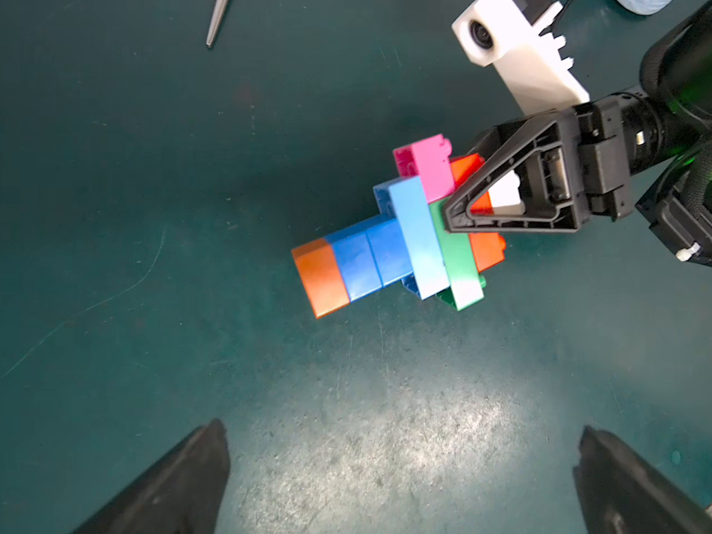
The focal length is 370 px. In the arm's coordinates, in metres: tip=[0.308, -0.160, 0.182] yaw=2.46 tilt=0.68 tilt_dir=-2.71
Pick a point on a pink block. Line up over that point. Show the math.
Pink block: at (421, 159)
Spot straight below the gripper: (322, 356)
Error right in the picture ≈ 0.037 m
Error up in the picture ≈ 0.105 m
Picture right, in the arm's axes = (cos(yaw), sin(yaw)) = (cos(2.46), sin(2.46)) = (-0.777, 0.630)
Picture up, in the arm's axes = (-sin(yaw), cos(yaw)) = (-0.630, -0.777)
Move = error right × picture right + error up × picture up = 0.037 × (-0.777, 0.630) + 0.105 × (-0.630, -0.777) = (-0.095, -0.058) m
Goal = tip + move = (0.308, -0.160) + (-0.095, -0.058) = (0.213, -0.218) m
Length of the move = √((-0.095)² + (-0.058)²) = 0.111 m
Lined up to begin with (within 0.02 m)? 0.111 ≥ 0.02, so no
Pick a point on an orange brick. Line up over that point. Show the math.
Orange brick: at (315, 256)
Spot straight below the gripper: (322, 356)
Error right in the picture ≈ -0.015 m
Error up in the picture ≈ 0.056 m
Picture right, in the arm's axes = (cos(yaw), sin(yaw)) = (cos(2.46), sin(2.46)) = (-0.777, 0.630)
Picture up, in the arm's axes = (-sin(yaw), cos(yaw)) = (-0.630, -0.777)
Move = error right × picture right + error up × picture up = -0.015 × (-0.777, 0.630) + 0.056 × (-0.630, -0.777) = (-0.024, -0.053) m
Goal = tip + move = (0.308, -0.160) + (-0.024, -0.053) = (0.284, -0.213) m
Length of the move = √((-0.024)² + (-0.053)²) = 0.058 m
Lined up to begin with (within 0.02 m)? 0.058 ≥ 0.02, so no
